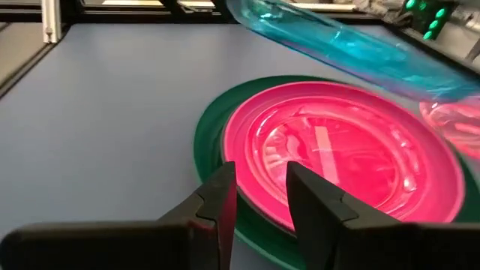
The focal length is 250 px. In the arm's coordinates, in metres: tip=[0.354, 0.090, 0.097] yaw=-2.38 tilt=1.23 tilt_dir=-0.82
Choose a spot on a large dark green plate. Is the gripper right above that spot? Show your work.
Large dark green plate: pixel (274, 244)
Going straight down, the gripper lands at: (256, 248)
Gap right in the picture ≈ 0.012 m
Gap up in the picture ≈ 0.005 m
Picture right, in the arm's axes = (cos(yaw), sin(yaw)) = (cos(-2.38), sin(-2.38)) = (-0.724, -0.690)
Picture up, in the arm's axes = (-sin(yaw), cos(yaw)) = (0.690, -0.724)
Move = gap right × picture right + gap up × picture up = 0.012 × (-0.724, -0.690) + 0.005 × (0.690, -0.724) = (-0.005, -0.012) m
Goal = tip + move = (0.354, 0.090) + (-0.005, -0.012) = (0.349, 0.078) m
Length of the move = √((-0.005)² + (-0.012)²) = 0.013 m
Lined up (within 0.02 m)? 0.013 < 0.02, so yes
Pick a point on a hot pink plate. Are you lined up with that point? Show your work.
Hot pink plate: pixel (319, 124)
Going straight down, the gripper lands at: (256, 248)
Gap right in the picture ≈ 0.073 m
Gap up in the picture ≈ 0.136 m
Picture right, in the arm's axes = (cos(yaw), sin(yaw)) = (cos(-2.38), sin(-2.38)) = (-0.724, -0.690)
Picture up, in the arm's axes = (-sin(yaw), cos(yaw)) = (0.690, -0.724)
Move = gap right × picture right + gap up × picture up = 0.073 × (-0.724, -0.690) + 0.136 × (0.690, -0.724) = (0.041, -0.149) m
Goal = tip + move = (0.354, 0.090) + (0.041, -0.149) = (0.395, -0.059) m
Length of the move = √(0.041² + (-0.149)²) = 0.155 m
Lined up (within 0.02 m)? 0.155 ≥ 0.02, so no
